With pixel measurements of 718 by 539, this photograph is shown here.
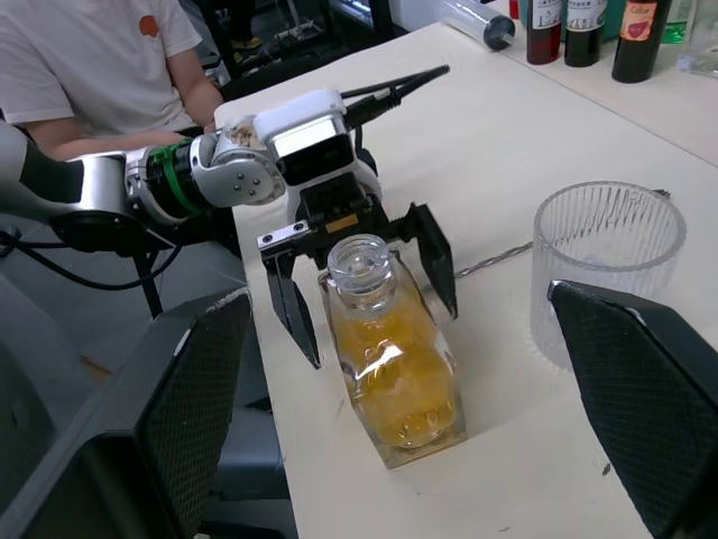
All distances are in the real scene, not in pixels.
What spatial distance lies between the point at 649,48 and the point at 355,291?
0.441 m

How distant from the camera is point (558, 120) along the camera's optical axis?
0.446m

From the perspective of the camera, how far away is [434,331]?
0.216 m

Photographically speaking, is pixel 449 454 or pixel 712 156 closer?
pixel 449 454

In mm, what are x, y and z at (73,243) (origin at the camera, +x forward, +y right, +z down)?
(338, -223, -19)

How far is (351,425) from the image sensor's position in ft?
0.898

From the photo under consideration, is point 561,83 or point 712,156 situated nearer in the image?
point 712,156

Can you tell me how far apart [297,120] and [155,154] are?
162mm

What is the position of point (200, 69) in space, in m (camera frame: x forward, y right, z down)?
(1.047, -0.384, -0.477)

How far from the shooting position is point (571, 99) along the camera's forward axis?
468 millimetres

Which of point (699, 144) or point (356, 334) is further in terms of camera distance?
point (699, 144)

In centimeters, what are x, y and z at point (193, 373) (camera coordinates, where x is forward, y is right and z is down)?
(6.9, -2.6, 1.7)

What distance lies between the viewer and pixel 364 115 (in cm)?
25.8

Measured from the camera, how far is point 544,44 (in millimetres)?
517

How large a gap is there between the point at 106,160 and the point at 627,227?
365 mm

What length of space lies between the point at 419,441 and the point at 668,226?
16.7 centimetres

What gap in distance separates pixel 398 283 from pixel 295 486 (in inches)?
5.47

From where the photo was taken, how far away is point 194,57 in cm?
101.9

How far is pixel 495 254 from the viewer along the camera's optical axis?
1.127ft

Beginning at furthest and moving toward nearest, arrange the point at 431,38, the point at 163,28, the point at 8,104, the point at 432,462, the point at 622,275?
the point at 163,28
the point at 8,104
the point at 431,38
the point at 432,462
the point at 622,275

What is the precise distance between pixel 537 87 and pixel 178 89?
857mm

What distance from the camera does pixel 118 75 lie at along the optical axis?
35.78 inches

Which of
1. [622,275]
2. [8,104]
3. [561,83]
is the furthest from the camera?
[8,104]
